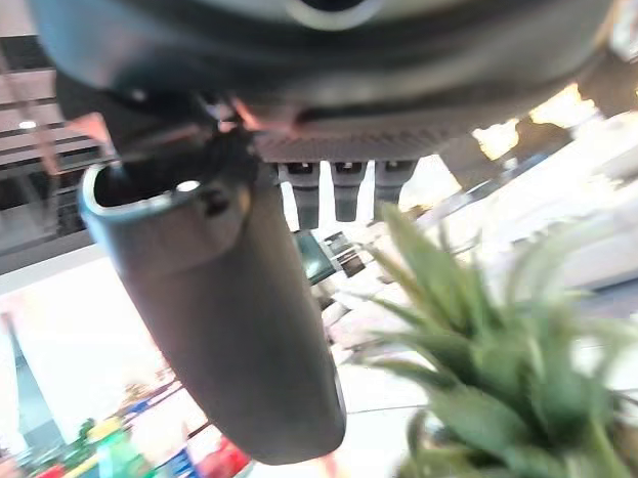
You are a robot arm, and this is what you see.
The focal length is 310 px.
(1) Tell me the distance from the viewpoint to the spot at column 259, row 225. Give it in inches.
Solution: The depth is 2.6 inches.
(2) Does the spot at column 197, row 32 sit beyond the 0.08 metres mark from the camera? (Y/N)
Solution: N
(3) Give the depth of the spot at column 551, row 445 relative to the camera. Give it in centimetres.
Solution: Roughly 7.7 centimetres from the viewpoint.
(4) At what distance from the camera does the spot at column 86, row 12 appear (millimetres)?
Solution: Somewhere near 40 millimetres.
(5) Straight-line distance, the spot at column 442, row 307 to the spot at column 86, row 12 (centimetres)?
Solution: ~12.1 centimetres
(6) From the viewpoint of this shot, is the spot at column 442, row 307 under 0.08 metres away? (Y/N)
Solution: N
